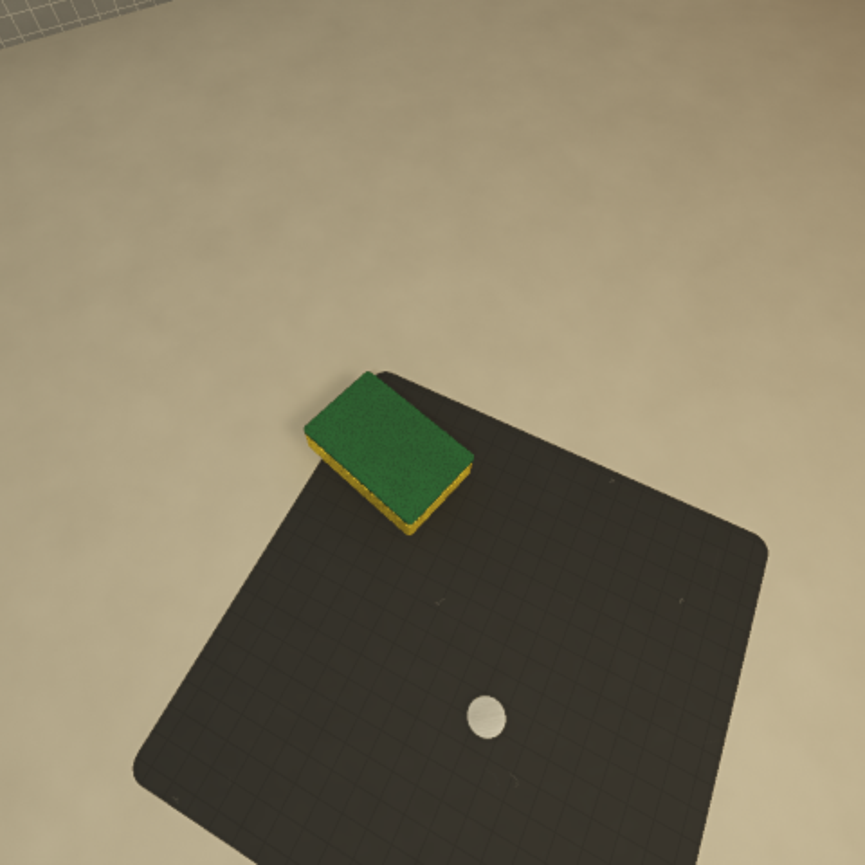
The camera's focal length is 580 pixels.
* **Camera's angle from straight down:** 27 degrees
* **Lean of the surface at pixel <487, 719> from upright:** 90 degrees
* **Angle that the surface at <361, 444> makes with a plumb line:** 90 degrees
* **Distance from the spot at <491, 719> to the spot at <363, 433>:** 0.205 m
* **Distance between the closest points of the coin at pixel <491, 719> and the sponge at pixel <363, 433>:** 0.113 m
